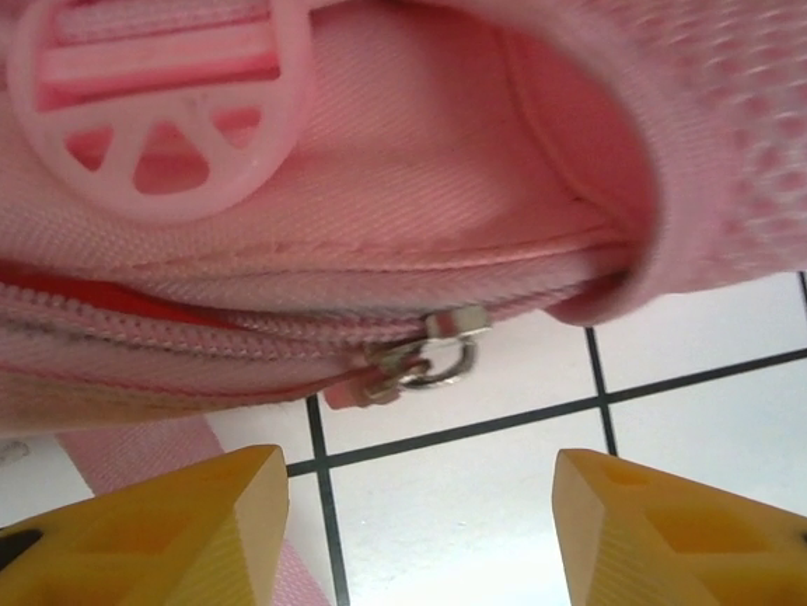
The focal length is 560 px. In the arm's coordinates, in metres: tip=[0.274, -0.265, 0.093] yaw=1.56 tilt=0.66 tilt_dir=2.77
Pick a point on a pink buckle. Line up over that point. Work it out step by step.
Pink buckle: pixel (164, 128)
Going straight down, the gripper lands at: (347, 419)
Gap right in the picture ≈ -0.042 m
Gap up in the picture ≈ 0.053 m
Picture right, in the arm's axes = (cos(yaw), sin(yaw)) = (cos(1.56), sin(1.56)) = (0.011, 1.000)
Picture up, in the arm's axes = (-sin(yaw), cos(yaw)) = (-1.000, 0.011)
Move = gap right × picture right + gap up × picture up = -0.042 × (0.011, 1.000) + 0.053 × (-1.000, 0.011) = (-0.053, -0.041) m
Target = tip + move = (0.274, -0.265) + (-0.053, -0.041) = (0.221, -0.306) m
Distance to move = √((-0.053)² + (-0.041)²) = 0.067 m
Already lined up (within 0.02 m)? 0.067 ≥ 0.02, so no
